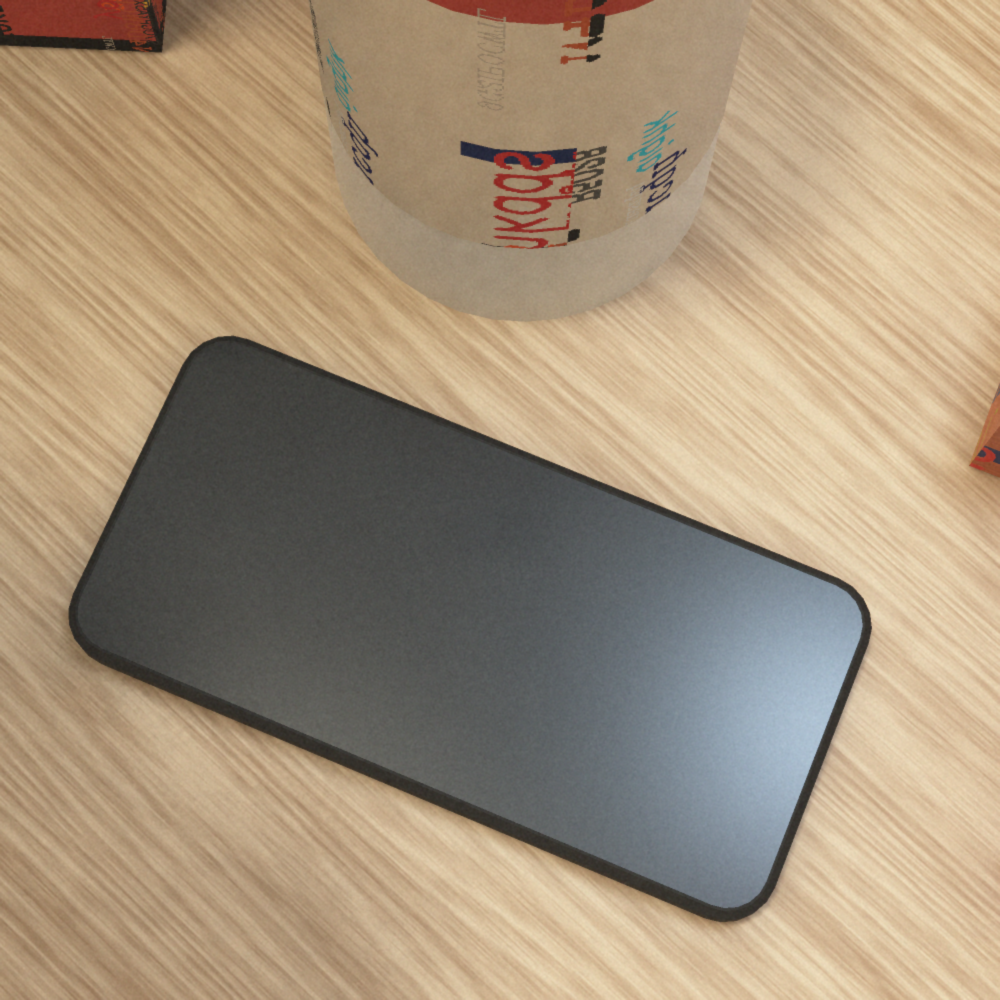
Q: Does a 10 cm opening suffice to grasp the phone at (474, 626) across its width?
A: Yes
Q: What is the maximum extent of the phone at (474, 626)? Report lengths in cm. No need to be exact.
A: 14
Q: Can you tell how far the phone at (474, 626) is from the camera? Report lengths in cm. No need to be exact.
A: 43
